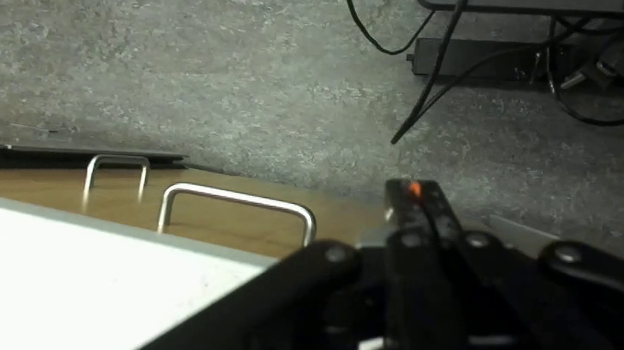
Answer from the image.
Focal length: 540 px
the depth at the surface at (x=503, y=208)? The surface at (x=503, y=208) sits about 108.6 centimetres away.
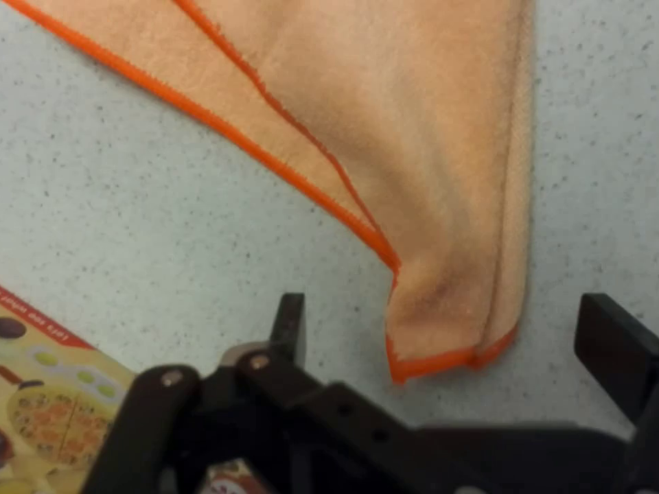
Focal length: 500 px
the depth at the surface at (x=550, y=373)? The surface at (x=550, y=373) sits about 21.7 centimetres away.
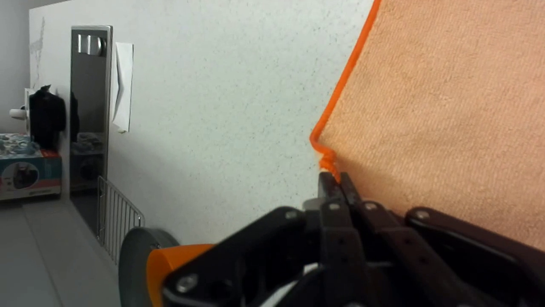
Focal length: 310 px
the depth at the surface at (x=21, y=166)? The surface at (x=21, y=166) sits about 92.8 centimetres away.
